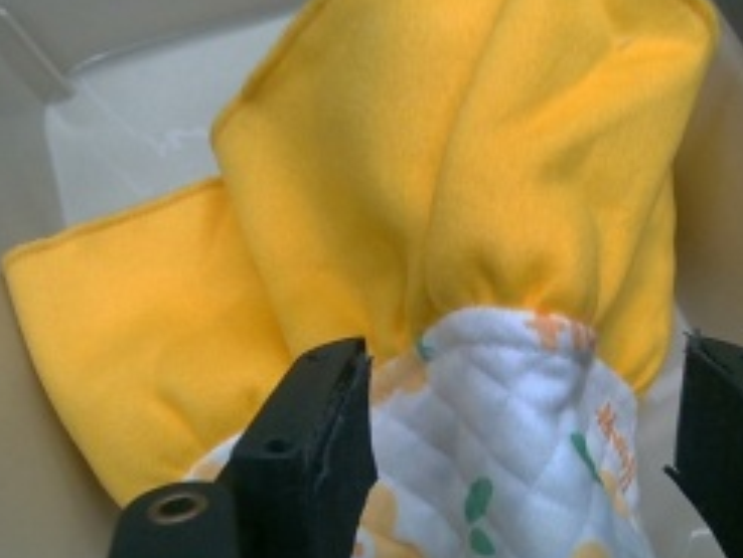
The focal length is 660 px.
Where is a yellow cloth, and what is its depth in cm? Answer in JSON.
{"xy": [448, 131], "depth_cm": 11.3}
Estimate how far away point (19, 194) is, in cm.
19.0
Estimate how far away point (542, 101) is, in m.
0.113
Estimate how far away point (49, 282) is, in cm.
15.7
